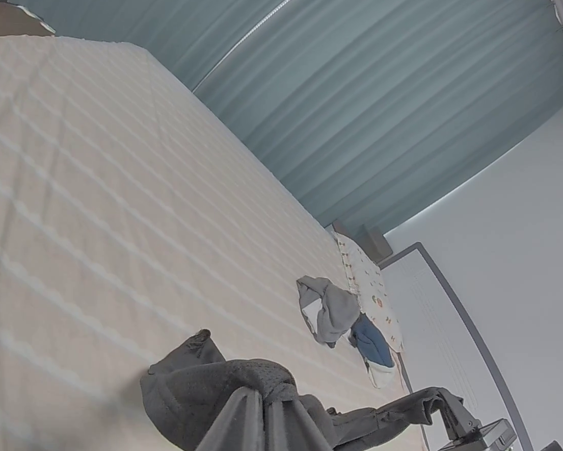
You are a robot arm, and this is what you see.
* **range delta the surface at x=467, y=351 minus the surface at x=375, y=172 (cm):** -74
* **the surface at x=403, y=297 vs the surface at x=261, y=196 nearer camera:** surface at x=261, y=196
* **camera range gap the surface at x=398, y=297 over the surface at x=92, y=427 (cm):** 137
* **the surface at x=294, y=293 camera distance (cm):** 77
